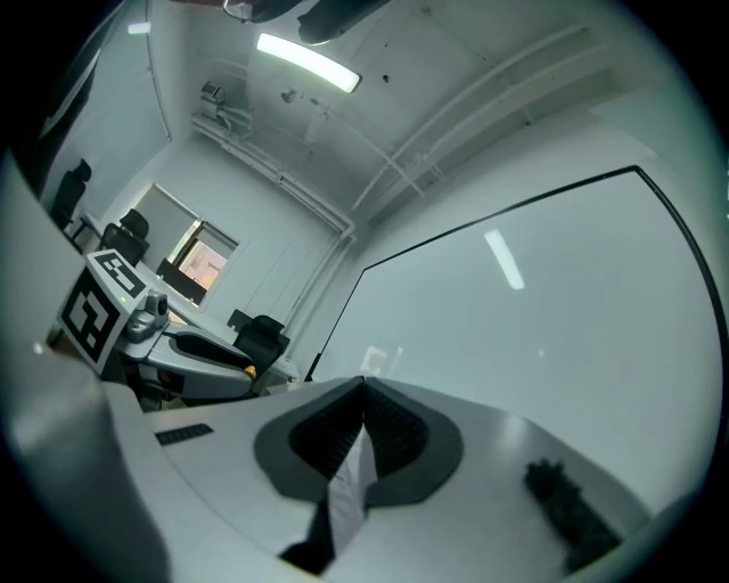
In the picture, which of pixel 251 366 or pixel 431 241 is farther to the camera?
pixel 431 241

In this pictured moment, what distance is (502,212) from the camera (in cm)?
38.1

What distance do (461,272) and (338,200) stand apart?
9.511ft

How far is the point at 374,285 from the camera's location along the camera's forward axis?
0.821 meters

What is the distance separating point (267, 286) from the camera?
2.196 meters

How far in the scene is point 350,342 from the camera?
69.0cm

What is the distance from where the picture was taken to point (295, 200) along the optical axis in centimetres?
253.9

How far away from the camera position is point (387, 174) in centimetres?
234.6

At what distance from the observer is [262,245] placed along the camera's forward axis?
2226 millimetres

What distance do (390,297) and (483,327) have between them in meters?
0.374

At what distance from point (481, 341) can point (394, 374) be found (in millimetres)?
222

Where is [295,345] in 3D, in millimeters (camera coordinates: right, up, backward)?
(-991, -772, -2239)

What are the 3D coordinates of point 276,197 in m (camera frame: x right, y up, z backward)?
(-1.455, 1.499, -2.386)

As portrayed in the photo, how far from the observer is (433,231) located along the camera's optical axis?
1.328m

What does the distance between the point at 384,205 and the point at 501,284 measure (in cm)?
269.7

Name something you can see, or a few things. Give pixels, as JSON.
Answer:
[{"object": "paper", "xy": [353, 491]}]

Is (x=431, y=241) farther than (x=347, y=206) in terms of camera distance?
No

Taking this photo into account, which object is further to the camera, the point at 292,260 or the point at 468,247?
the point at 292,260
